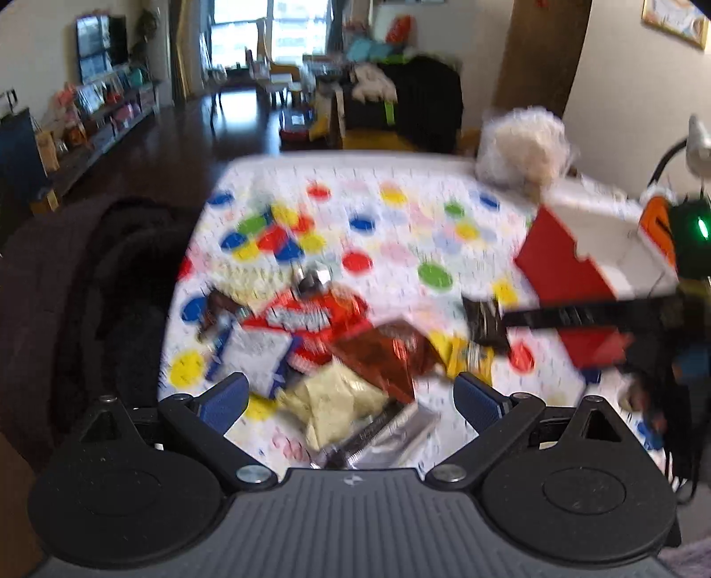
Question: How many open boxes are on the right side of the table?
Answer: There is one open box there.

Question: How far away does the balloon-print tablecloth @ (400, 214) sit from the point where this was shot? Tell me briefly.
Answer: Approximately 525 millimeters.

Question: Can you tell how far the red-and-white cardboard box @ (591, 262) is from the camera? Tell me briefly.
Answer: I'd say 315 millimeters.

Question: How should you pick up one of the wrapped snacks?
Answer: Grip it gently by its wrapper so that you don't crush what's inside, and lift it clear of the others.

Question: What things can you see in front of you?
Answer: I can see a table with a colorful cloth, a pile of wrapped snacks, an open box, a clear plastic bag and some furniture in the background.

